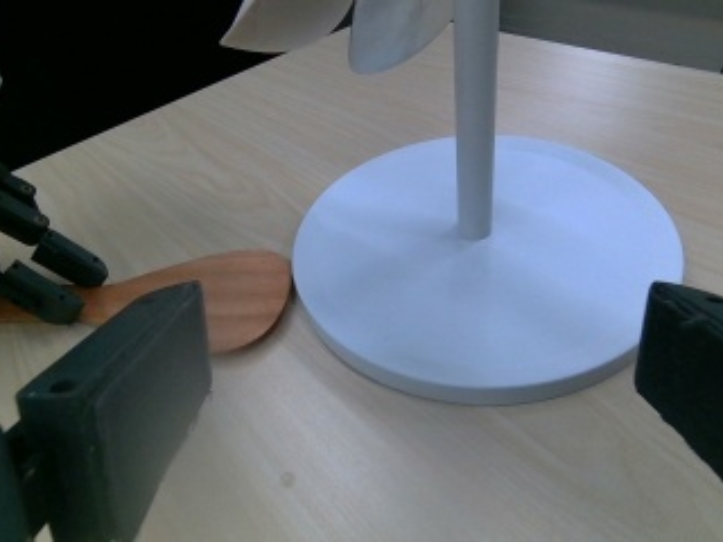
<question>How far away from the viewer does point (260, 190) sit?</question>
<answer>Maybe 0.360 metres.</answer>
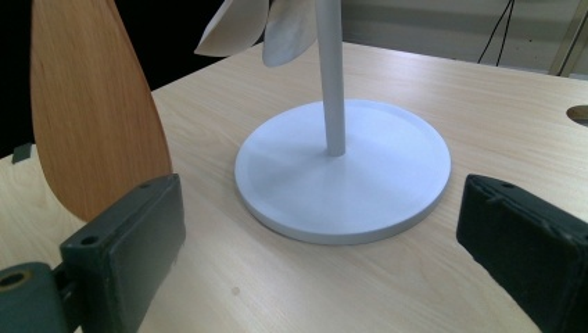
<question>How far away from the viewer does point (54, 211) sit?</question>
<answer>Maybe 0.309 metres.</answer>
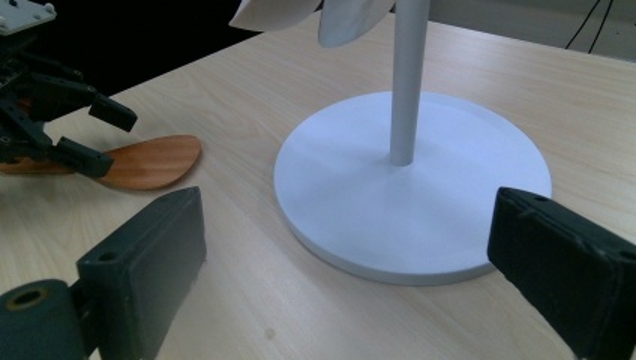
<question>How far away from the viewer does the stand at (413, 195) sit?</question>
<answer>Maybe 0.233 metres.</answer>
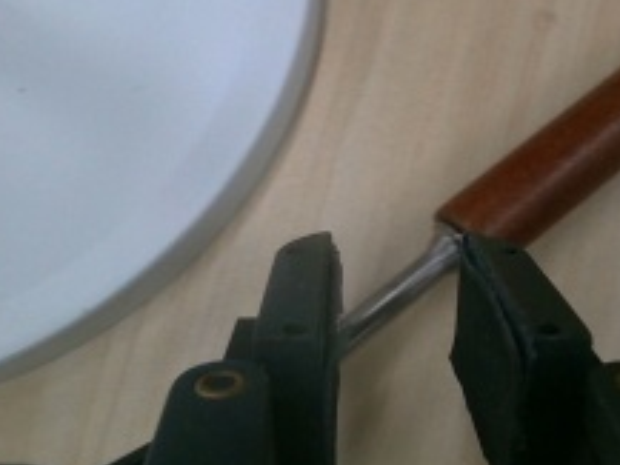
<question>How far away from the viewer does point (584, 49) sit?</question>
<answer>Maybe 0.150 metres.</answer>
